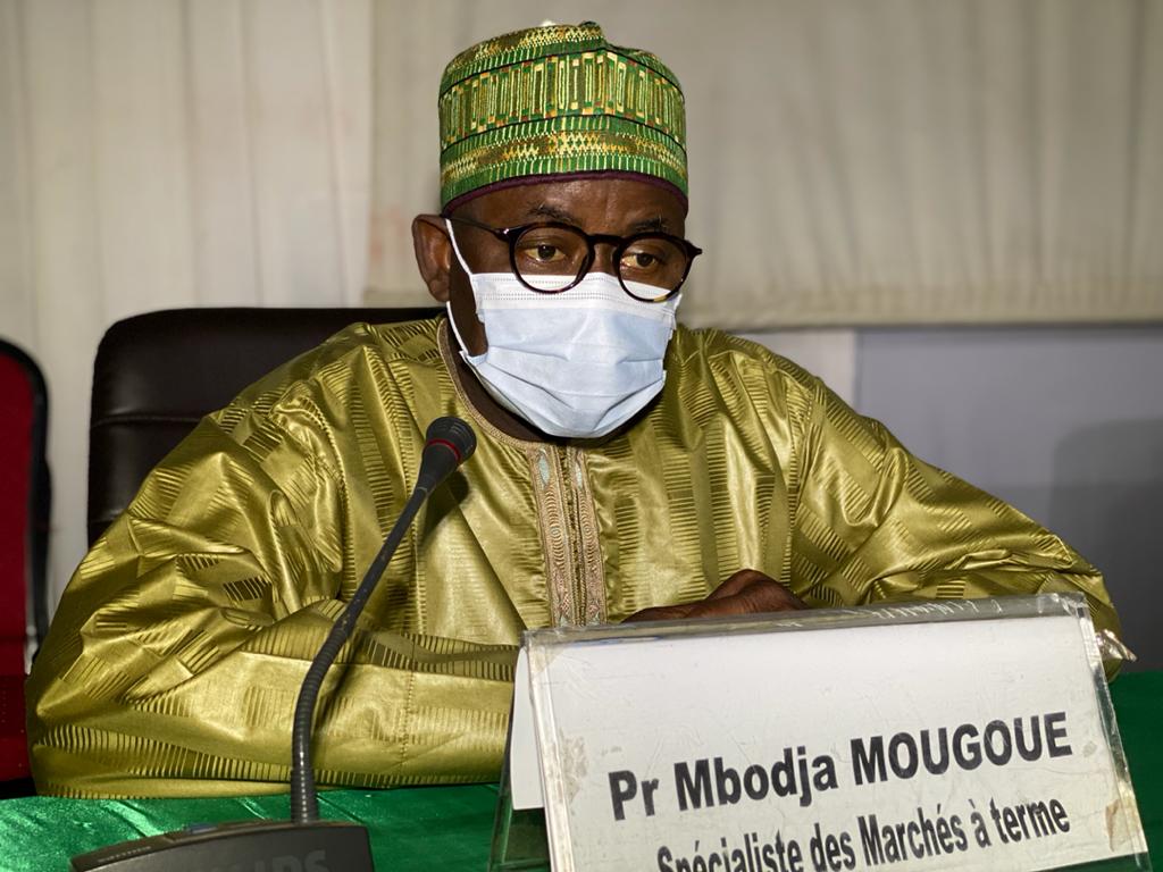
- Depth reading at the white face mask? I need it in m.
- 1.4 m.
- Which is closer to the camera if you compare the face mask ear loop and pixel <1064, 737>?
- Pixel <1064, 737>.
- Please report the distance between the lens and the embroidered green and gold cap. I need it in m.
- 1.4 m.
- Please determine whether the eyeglasses is closer to the camera than pixel <1081, 741>. Write 1 for yes and 0 for no.
- 0
- Would you say pixel <796, 446> sits under 3.4 m away from the camera? Write 1 for yes and 0 for no.
- 1
